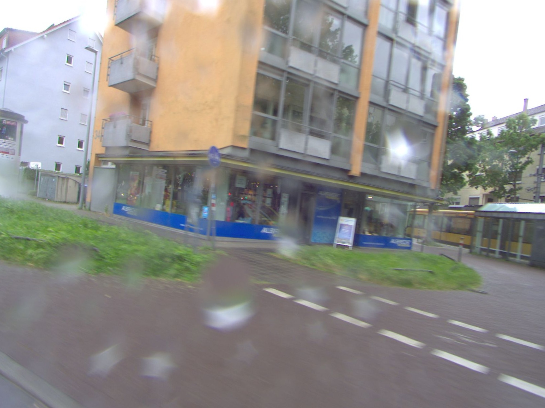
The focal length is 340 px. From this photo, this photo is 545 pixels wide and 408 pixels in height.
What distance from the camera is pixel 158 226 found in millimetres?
13694

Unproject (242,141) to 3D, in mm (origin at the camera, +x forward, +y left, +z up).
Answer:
(10855, 988, 1926)

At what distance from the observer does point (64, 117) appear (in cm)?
3532

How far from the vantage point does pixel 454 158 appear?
22571 mm

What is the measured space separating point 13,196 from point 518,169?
1554 inches

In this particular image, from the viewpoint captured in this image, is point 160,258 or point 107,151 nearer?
point 160,258

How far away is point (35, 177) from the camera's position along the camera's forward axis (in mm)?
28406

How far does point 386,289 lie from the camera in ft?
25.2

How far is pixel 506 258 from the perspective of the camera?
18347 millimetres

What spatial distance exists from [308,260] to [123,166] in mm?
11204

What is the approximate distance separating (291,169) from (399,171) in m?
5.69

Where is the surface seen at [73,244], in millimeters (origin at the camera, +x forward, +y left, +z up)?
(6078, 3662, -711)

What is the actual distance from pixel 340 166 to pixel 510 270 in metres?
8.52

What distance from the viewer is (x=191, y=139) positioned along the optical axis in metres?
13.0

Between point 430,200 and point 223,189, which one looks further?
point 430,200

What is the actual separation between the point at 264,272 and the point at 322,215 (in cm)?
723

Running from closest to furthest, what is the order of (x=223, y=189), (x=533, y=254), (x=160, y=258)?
1. (x=160, y=258)
2. (x=223, y=189)
3. (x=533, y=254)

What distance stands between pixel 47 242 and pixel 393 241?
14315 millimetres

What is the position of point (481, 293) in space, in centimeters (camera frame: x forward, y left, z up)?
(894, -551, -227)

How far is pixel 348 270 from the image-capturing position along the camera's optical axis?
8.98 meters

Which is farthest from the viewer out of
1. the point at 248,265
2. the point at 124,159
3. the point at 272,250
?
the point at 124,159

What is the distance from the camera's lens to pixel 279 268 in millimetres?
8493

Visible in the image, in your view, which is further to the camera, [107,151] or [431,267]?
[107,151]
